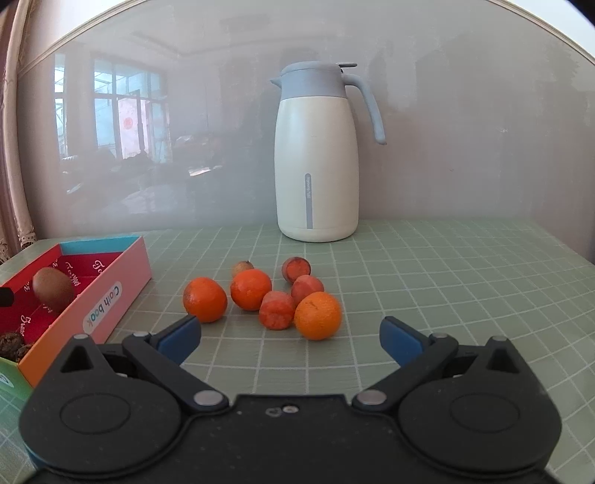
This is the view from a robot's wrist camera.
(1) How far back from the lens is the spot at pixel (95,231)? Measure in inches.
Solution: I'd estimate 22.3 in.
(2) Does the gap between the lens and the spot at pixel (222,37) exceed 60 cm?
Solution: no
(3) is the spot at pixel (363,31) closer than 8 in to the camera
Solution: no
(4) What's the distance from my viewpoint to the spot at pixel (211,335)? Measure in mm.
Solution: The spot at pixel (211,335) sits about 234 mm away.
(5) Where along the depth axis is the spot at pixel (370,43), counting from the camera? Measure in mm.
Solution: About 386 mm from the camera.
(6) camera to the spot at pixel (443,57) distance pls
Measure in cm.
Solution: The camera is 37.7 cm from the spot at pixel (443,57).
